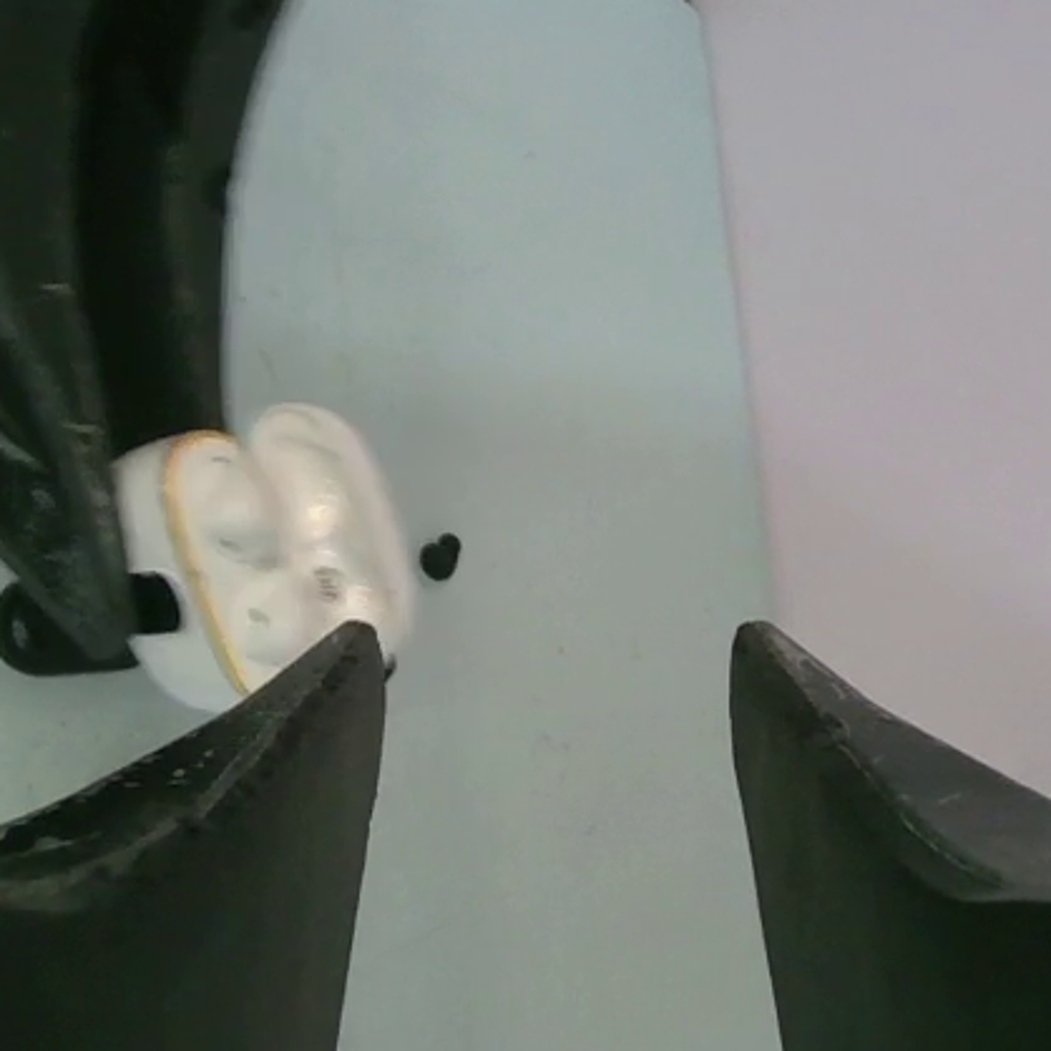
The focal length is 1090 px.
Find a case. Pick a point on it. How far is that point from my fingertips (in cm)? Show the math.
Where the fingertips would meet: at (551, 640), depth: about 14.9 cm
Case: at (262, 546), depth: about 19.7 cm
Ahead = object depth - fingertip depth = 19.7 - 14.9 = 4.8 cm
Right of the fingertips: about -5.3 cm
Down from the fingertips: about -1.1 cm
Distance = sqrt(ahead^2 + right^2 + down^2) = sqrt(4.8^2 + (-5.3)^2 + (-1.1)^2) = 7.2 cm
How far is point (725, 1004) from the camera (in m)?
0.695
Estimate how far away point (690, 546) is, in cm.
75.6
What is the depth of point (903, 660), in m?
0.760
